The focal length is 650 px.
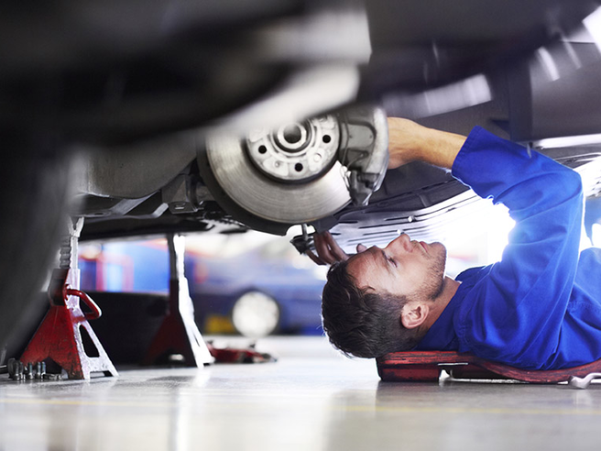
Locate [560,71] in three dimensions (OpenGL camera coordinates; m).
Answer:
(0.30, 0.18, -0.76)

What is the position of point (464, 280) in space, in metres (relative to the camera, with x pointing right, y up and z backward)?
(0.42, -0.14, -1.69)

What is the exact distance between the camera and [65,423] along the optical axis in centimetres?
75

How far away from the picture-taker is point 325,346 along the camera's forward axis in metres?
4.09

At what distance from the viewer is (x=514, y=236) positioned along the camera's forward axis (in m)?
1.43

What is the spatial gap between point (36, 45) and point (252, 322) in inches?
207

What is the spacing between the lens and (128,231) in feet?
7.43

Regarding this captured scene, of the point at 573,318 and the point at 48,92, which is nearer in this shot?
the point at 48,92

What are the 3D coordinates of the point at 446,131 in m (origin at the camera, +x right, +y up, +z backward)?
(0.32, 0.20, -1.43)

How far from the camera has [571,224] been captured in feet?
4.45

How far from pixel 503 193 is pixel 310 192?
1.49 ft

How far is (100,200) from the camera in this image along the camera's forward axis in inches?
57.3

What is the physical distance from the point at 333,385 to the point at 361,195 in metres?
0.45

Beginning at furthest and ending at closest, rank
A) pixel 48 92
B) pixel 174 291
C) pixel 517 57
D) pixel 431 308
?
pixel 174 291 > pixel 431 308 > pixel 517 57 > pixel 48 92

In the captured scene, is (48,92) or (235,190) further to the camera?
(235,190)

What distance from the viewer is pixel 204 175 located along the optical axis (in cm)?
130

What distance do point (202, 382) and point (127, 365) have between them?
0.91 metres

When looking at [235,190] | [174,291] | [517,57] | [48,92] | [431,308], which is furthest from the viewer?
[174,291]

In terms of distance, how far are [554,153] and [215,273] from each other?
413 centimetres

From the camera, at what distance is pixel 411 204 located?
5.77ft

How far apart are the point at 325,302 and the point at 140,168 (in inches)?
27.0

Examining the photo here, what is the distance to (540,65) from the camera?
28.1 inches
